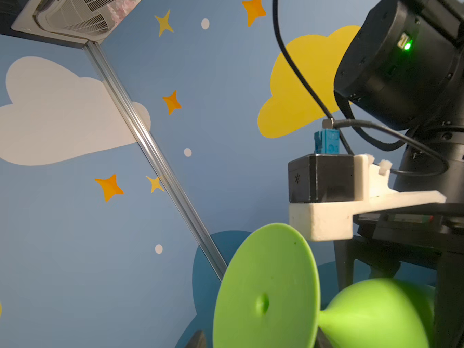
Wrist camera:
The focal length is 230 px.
In gripper-forward terms, how far away is the small sticker @ (403, 41) from the tips? Answer in a sentence.
Answer:
The small sticker @ (403, 41) lies ahead of the gripper tips, along the gripper axis, by 9.5 cm.
Is the small sticker @ (403, 41) positioned to the left or right of the gripper in this frame? Answer in a sentence.
Answer:
To bring the tool in line with the small sticker @ (403, 41), nudge it right.
